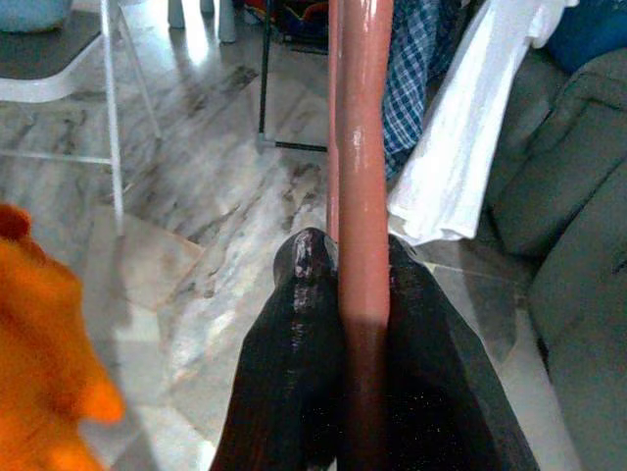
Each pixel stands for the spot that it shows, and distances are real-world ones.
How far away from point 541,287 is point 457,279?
19.0 cm

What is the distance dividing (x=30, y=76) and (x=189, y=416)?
0.682 metres

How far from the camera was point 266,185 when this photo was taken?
114.2 cm

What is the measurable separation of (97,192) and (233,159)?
38.0 cm

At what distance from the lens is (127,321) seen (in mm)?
848

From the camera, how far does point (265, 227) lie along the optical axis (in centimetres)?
104.4

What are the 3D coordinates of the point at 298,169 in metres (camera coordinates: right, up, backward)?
(-0.045, 0.184, -1.203)

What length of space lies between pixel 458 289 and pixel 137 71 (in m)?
1.018

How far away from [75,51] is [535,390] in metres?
1.191

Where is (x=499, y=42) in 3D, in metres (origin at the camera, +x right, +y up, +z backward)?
(0.283, 0.285, -0.602)

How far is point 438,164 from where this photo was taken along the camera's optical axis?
26.94 inches

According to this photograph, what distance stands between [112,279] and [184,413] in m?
0.352

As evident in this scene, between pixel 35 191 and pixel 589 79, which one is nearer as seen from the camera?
pixel 589 79

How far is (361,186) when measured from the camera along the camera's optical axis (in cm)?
6.6

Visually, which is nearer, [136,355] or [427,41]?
[427,41]

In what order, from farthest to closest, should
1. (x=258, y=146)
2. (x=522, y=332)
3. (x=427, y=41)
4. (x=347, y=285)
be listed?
(x=258, y=146), (x=522, y=332), (x=427, y=41), (x=347, y=285)

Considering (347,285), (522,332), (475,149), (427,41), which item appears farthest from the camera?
(522,332)

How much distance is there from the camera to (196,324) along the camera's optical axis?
861 millimetres

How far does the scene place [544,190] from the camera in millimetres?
922

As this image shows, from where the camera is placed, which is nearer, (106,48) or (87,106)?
(106,48)

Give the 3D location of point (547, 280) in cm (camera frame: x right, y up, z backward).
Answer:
(52.9, -11.3, -89.5)

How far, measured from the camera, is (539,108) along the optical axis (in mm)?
903

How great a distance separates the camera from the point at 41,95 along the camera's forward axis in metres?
0.711
